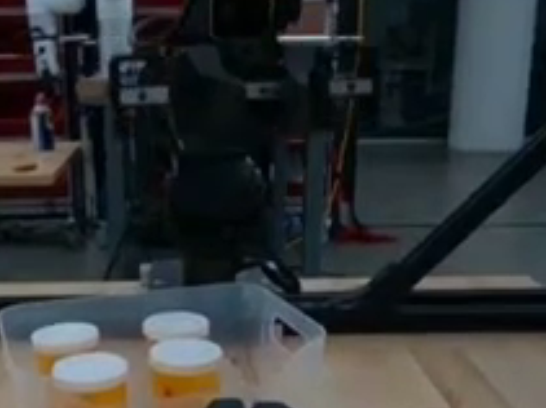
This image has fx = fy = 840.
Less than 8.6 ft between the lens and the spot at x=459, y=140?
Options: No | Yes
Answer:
No
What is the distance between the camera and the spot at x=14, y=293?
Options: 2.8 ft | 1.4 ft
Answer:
2.8 ft
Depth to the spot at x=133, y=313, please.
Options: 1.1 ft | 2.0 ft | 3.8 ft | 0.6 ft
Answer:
2.0 ft
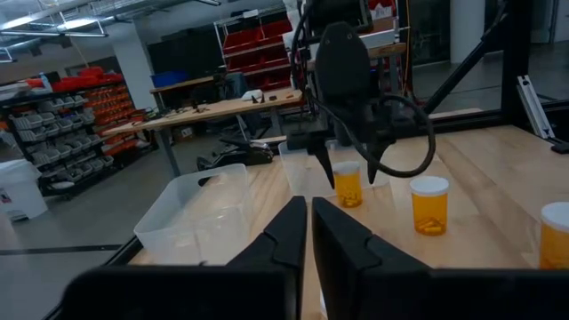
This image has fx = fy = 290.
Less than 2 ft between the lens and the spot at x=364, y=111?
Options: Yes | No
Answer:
Yes
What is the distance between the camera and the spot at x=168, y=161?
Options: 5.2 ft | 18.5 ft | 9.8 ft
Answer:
9.8 ft
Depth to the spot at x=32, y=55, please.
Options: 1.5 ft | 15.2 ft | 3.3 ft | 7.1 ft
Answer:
15.2 ft
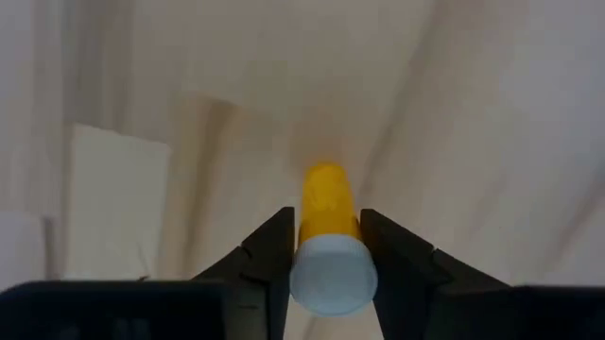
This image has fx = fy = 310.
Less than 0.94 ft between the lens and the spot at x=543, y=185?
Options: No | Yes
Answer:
Yes
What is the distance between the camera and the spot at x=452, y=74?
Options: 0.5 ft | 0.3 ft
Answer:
0.5 ft
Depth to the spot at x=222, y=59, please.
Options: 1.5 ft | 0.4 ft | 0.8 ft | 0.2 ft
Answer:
0.4 ft
